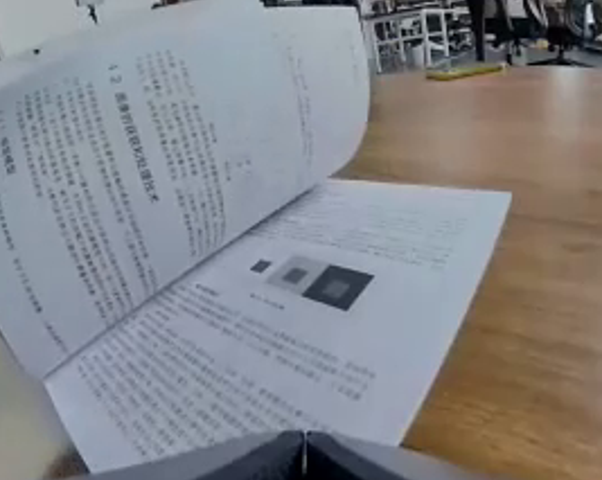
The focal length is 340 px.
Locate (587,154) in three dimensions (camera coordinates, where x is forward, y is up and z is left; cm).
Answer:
(24.1, 7.8, -24.6)

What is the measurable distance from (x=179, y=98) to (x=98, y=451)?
0.184 meters

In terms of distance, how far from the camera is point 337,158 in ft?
0.914

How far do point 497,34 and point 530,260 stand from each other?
2.841 metres

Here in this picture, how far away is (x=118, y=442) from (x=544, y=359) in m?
0.180

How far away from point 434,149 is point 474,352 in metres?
0.238

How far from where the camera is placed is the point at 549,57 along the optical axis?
232.0 centimetres

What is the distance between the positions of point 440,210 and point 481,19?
178.5 centimetres

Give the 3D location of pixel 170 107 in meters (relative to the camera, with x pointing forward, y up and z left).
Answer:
(0.179, 0.075, 0.073)

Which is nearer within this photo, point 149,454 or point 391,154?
point 149,454

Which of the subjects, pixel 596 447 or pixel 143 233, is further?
pixel 143 233

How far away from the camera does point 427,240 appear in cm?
19.4

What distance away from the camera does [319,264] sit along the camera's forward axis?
198mm

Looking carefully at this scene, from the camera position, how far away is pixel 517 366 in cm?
11.2

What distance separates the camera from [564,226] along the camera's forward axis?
17.2cm

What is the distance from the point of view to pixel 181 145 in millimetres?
187

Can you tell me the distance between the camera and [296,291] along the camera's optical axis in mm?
183

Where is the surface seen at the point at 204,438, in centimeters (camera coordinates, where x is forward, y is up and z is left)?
(12.6, -8.3, 4.1)

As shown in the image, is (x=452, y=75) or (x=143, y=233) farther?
(x=452, y=75)

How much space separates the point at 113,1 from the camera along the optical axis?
2.841 meters

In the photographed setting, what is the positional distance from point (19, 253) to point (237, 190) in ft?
0.434

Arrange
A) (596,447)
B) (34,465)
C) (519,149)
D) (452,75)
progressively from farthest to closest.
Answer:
1. (452,75)
2. (519,149)
3. (34,465)
4. (596,447)

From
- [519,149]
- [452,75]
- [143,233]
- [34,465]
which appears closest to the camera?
[34,465]
